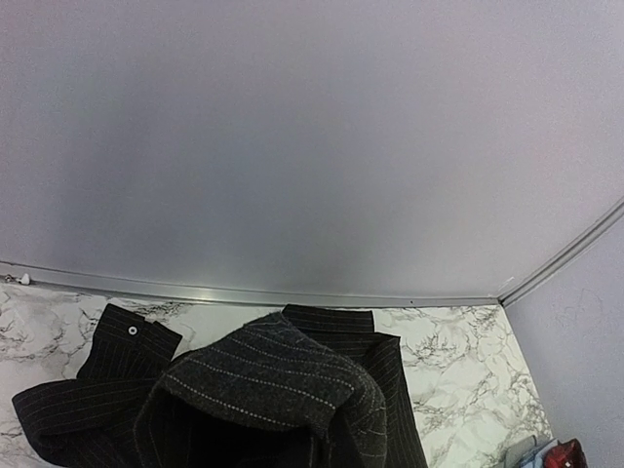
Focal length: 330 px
The surface at 97,230 lies at roughly 13 inches from the camera.
Depth-wise, of the surface at 565,158 and the surface at 521,315, the nearer is the surface at 565,158.
The distance separating the surface at 80,349 and the surface at 97,230 is roughly 6 inches.
From the lens, the surface at 237,322 is about 18 inches away.
The distance from the camera to the surface at 401,439 is 17 inches.
